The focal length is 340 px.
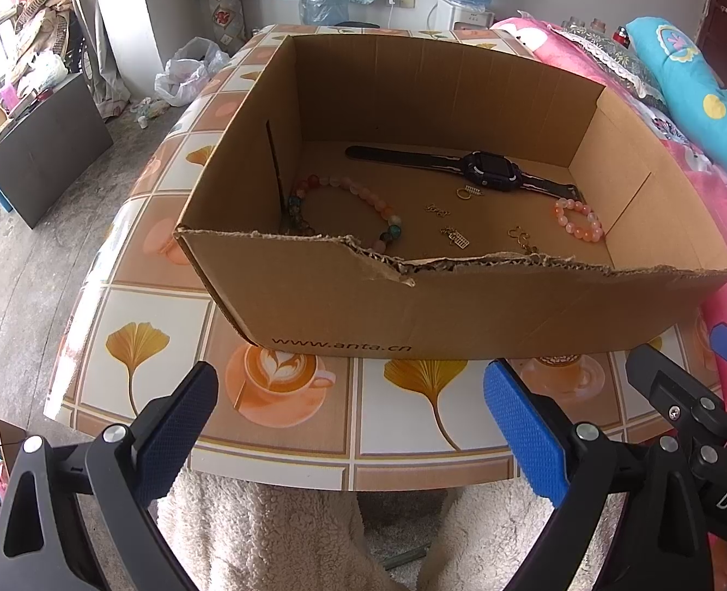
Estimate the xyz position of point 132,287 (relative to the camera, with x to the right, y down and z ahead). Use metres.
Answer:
(-0.175, -0.004, 0.210)

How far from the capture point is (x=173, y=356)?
189 millimetres

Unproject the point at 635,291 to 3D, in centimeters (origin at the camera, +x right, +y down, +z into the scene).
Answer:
(12.8, 0.1, 11.9)

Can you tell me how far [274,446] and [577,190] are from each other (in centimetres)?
35.4

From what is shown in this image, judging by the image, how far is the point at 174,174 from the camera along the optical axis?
0.888ft

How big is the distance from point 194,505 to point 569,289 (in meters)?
0.234

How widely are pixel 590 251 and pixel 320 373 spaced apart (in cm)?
24.7

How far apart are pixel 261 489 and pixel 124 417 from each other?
3.89 inches

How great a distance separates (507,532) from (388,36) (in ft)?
1.331

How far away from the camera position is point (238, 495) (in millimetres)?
166

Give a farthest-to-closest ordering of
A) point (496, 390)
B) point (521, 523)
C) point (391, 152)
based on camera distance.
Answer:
1. point (391, 152)
2. point (521, 523)
3. point (496, 390)

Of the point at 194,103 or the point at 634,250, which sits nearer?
the point at 634,250

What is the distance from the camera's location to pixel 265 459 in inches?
6.49

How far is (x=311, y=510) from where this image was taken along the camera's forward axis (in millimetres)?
188

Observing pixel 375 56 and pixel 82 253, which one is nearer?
pixel 375 56

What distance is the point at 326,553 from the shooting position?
0.588 feet

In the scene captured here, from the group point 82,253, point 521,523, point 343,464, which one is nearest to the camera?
point 343,464

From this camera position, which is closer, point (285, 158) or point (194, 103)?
point (285, 158)

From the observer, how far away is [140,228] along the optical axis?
0.238 meters

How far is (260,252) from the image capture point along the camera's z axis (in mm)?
106

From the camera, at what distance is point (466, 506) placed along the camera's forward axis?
22.9 cm

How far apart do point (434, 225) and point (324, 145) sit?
135 mm

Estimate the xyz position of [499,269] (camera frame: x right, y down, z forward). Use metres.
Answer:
(0.045, -0.008, 0.105)
